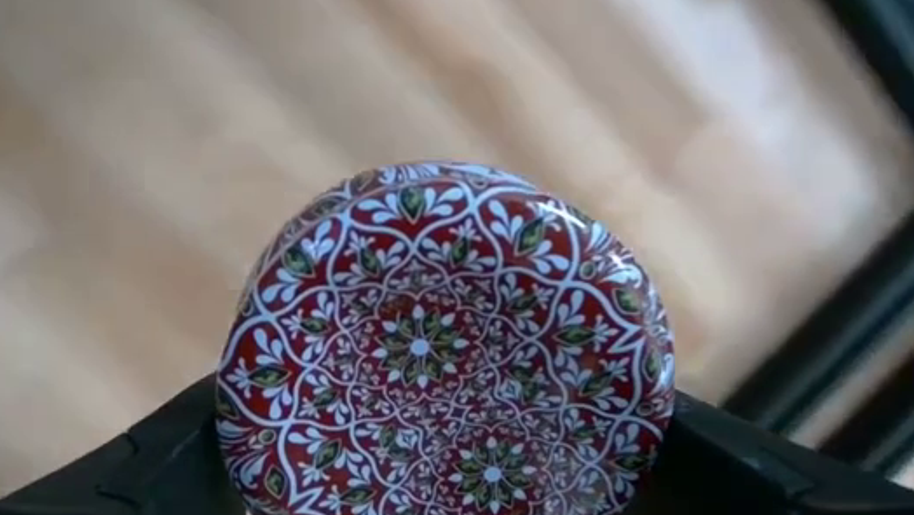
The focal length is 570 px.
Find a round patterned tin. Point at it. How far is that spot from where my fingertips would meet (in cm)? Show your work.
Where the fingertips would meet: at (435, 381), depth ≈ 10.9 cm
Round patterned tin: at (447, 369), depth ≈ 7.7 cm
Forward = object depth - fingertip depth = 7.7 - 10.9 = -3.2 cm
Right of the fingertips ≈ -0.1 cm
Down from the fingertips ≈ -0.7 cm
Total distance = √(forward² + right² + down²) = √((-3.2)² + (-0.1)² + (-0.7)²) = 3.3 cm
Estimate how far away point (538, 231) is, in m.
0.071
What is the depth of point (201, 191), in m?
0.206
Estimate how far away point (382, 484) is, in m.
0.080
